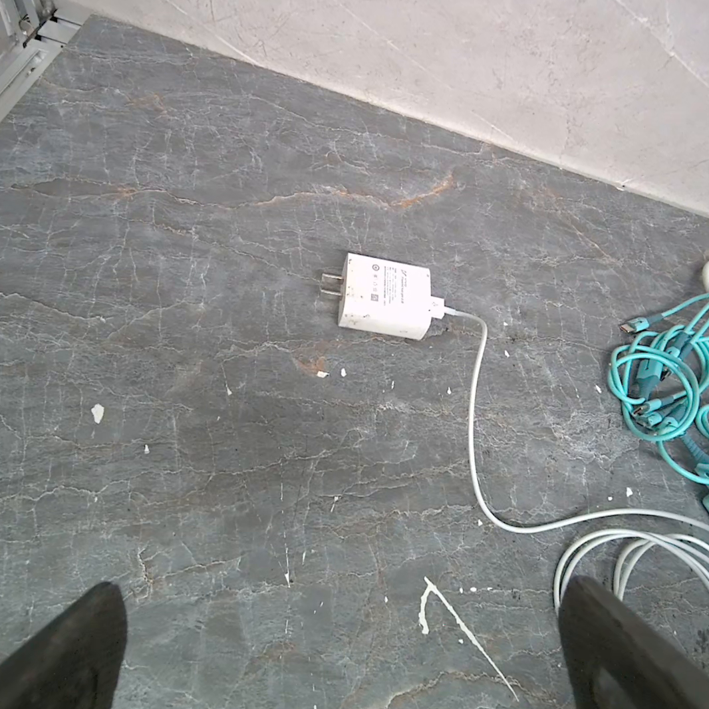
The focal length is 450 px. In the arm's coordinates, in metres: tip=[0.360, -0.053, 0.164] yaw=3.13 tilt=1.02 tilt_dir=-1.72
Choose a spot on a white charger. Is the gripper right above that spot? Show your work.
White charger: pixel (387, 301)
Going straight down, the gripper lands at: (279, 631)
Offset right in the picture ≈ 0.055 m
Offset up in the picture ≈ 0.173 m
Picture right, in the arm's axes = (cos(yaw), sin(yaw)) = (cos(3.13), sin(3.13)) = (-1.000, 0.012)
Picture up, in the arm's axes = (-sin(yaw), cos(yaw)) = (-0.012, -1.000)
Move = offset right × picture right + offset up × picture up = 0.055 × (-1.000, 0.012) + 0.173 × (-0.012, -1.000) = (-0.057, -0.172) m
Target = tip + move = (0.360, -0.053) + (-0.057, -0.172) = (0.303, -0.225) m
Length of the move = √((-0.057)² + (-0.172)²) = 0.181 m
Lined up (within 0.02 m)? 0.181 ≥ 0.02, so no
